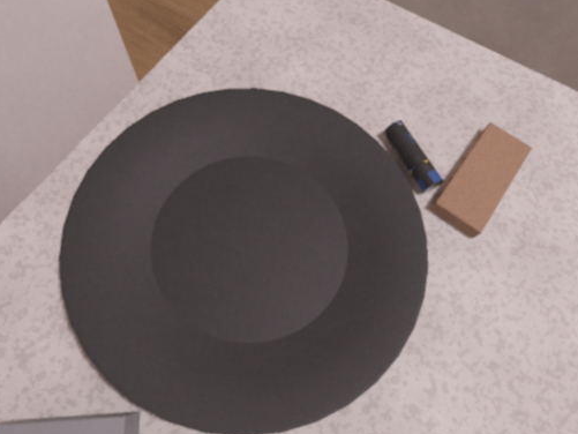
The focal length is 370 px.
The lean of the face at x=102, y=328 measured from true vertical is 69°.
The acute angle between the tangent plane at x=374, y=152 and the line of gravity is 69°.
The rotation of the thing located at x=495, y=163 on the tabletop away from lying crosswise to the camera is 53°.
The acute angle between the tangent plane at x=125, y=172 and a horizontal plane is 21°.
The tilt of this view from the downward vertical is 24°.
